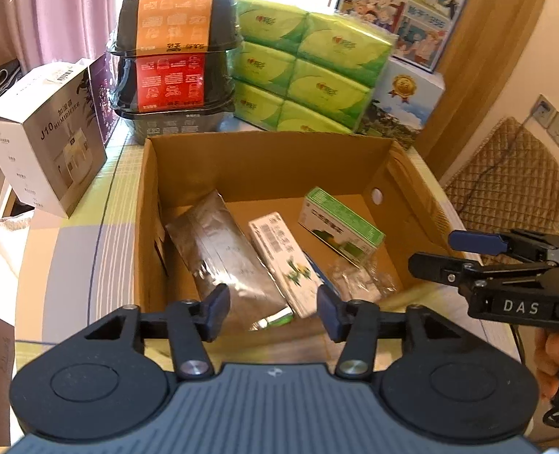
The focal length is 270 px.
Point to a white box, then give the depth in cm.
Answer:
[284, 262], 29.5 cm

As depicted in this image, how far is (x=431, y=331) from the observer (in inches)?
3.12

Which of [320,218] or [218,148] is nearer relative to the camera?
[218,148]

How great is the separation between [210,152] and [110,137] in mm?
276

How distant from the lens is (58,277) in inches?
10.56

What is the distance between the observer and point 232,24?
0.995 feet

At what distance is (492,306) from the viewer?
0.10 meters

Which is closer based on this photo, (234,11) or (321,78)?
(234,11)

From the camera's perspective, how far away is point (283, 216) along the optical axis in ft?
1.31

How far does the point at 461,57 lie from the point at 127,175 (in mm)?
843

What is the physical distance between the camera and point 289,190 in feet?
1.32

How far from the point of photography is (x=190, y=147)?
0.29m

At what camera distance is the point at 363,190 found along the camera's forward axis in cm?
45.1

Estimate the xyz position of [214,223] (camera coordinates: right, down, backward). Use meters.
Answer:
(-0.076, -0.004, -0.315)

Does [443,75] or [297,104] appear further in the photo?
[443,75]

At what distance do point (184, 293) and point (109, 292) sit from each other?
0.10m

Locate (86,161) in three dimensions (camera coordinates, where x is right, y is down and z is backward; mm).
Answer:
(-292, -99, -328)

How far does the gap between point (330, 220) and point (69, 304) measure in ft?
1.19

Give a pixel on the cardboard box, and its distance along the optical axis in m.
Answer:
(265, 163), 0.343 m
